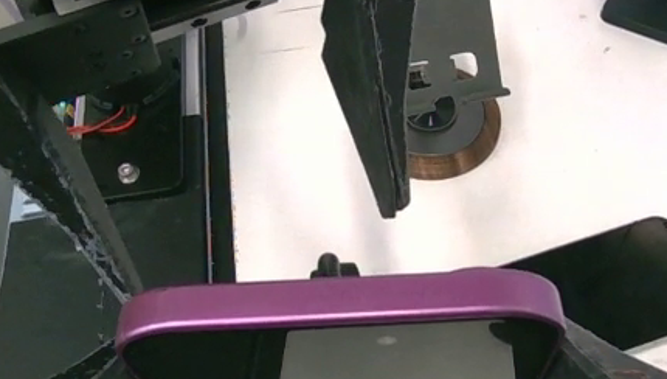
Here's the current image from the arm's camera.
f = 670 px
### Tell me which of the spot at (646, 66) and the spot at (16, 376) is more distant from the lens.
the spot at (646, 66)

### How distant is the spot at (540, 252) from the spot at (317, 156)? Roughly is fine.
156 mm

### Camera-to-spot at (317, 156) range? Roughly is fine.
448 mm

